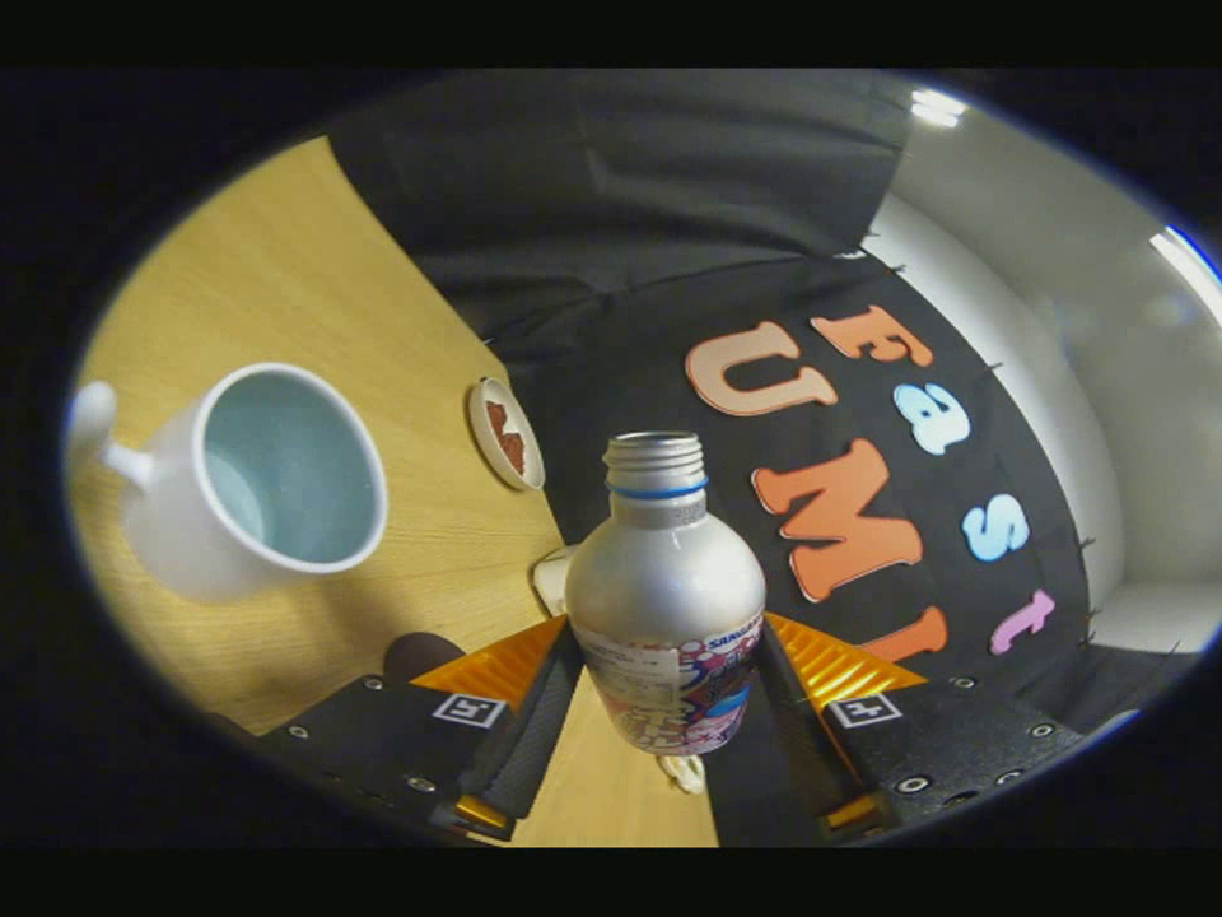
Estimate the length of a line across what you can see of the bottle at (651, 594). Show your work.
True size ≈ 5.9 cm
Edge pixels: (565, 594), (764, 594)
Size in pixels = 764 − 565 = 199 px
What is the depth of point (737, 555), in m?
0.119
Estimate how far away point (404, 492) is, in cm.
27.4
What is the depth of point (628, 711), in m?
0.123
